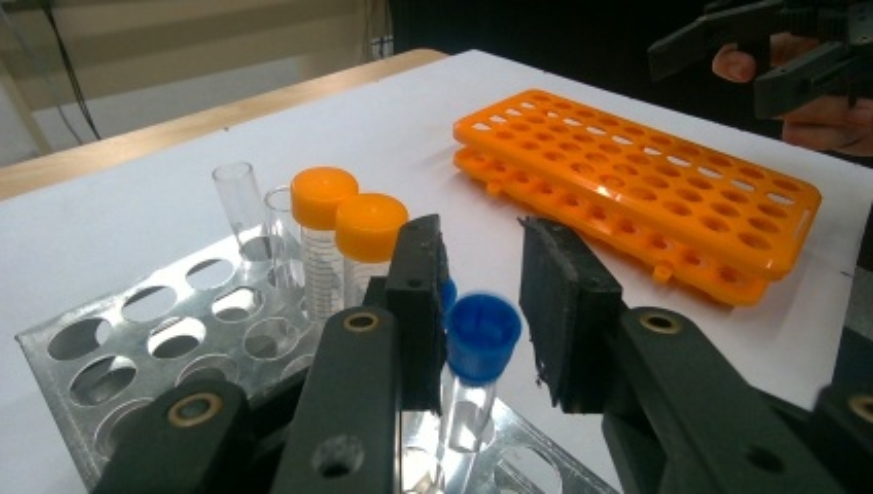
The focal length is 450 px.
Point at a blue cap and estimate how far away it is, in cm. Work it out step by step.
Position in the image: (482, 322)
Edges: (482, 293), (482, 383)
Apparent span = 383 - 293 = 90 px
Physical span ≈ 2.0 cm
Distance from the camera = focal length * physical span / apparent span = 450 * 2.0 / 90 = 10.0 cm
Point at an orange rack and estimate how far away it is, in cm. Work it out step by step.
Position in the image: (707, 215)
Edges: (455, 135), (798, 254)
Apparent span = sqrt((798 - 455)^2 + (254 - 135)^2) = 363 px
Physical span ≈ 23.3 cm
Distance from the camera = focal length * physical span / apparent span = 450 * 23.3 / 363 = 28.9 cm
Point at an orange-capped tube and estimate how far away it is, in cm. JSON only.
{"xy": [371, 213], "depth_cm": 12.5}
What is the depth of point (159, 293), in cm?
17.1
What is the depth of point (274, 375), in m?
0.146
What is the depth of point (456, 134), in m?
0.356
